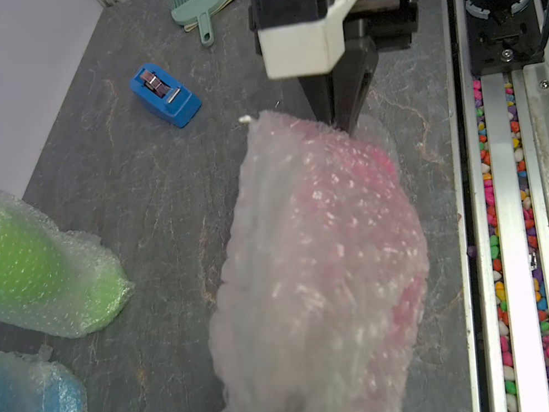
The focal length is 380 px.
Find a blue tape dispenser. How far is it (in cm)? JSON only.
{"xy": [161, 92], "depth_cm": 57.0}
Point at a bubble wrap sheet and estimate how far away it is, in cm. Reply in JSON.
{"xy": [38, 277], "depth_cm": 38.7}
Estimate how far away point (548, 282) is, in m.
0.319
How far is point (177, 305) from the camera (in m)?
0.450
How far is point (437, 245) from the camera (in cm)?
36.4
